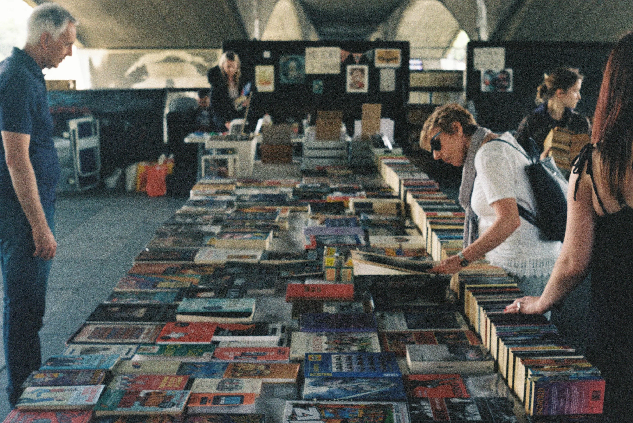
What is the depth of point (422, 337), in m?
1.940
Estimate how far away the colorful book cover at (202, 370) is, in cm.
178.8
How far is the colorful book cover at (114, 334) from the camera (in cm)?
204.3
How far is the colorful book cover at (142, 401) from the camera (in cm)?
157.8
